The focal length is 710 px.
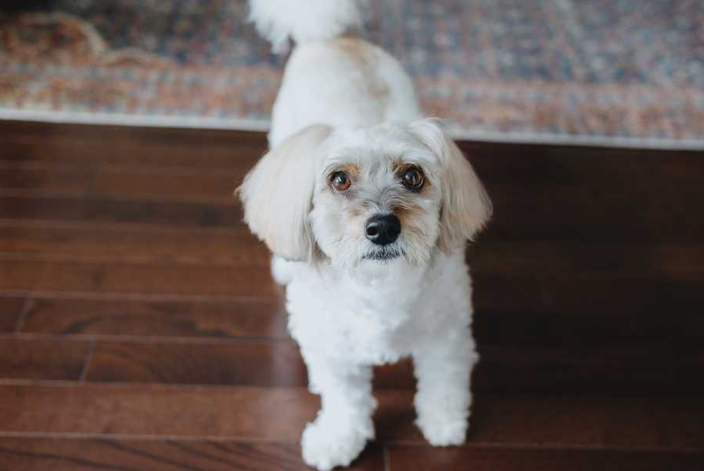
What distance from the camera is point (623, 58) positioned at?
9.28ft

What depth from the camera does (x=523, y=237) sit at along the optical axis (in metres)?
2.01

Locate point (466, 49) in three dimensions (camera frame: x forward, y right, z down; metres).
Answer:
(2.83, 0.46, -0.75)

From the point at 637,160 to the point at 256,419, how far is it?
152 cm

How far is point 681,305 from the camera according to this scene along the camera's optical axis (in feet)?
6.02

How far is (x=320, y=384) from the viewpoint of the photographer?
1.43 m

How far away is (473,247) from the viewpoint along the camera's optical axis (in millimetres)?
1977

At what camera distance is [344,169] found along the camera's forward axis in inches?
46.0

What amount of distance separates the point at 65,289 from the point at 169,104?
2.94 feet

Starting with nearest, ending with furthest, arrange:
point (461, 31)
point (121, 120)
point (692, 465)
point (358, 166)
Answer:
point (358, 166) < point (692, 465) < point (121, 120) < point (461, 31)

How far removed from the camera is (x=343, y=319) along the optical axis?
129cm

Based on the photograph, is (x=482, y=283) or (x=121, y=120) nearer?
(x=482, y=283)

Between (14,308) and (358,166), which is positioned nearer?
(358,166)

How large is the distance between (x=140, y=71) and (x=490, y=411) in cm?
181

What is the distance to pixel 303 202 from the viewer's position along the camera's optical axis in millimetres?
1175

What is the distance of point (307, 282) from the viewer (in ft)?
4.30

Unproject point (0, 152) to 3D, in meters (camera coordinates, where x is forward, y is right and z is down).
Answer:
(2.22, -1.10, -0.26)

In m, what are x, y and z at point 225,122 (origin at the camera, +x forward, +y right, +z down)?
(2.40, -0.43, -0.38)

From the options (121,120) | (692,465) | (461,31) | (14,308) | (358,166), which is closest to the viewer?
(358,166)

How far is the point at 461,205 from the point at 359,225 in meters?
0.19

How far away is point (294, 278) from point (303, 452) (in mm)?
388

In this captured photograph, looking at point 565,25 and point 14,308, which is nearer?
point 14,308

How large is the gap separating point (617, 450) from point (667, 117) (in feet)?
4.70
